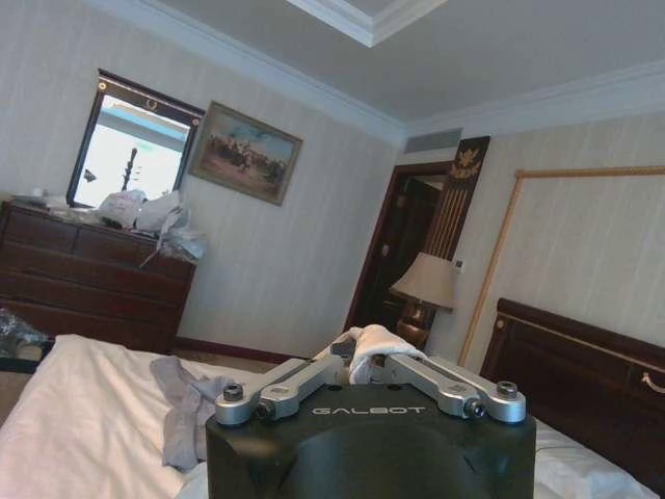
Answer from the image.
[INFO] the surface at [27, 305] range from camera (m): 2.49
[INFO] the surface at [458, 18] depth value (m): 2.12
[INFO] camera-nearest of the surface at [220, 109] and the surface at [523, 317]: surface at [523, 317]
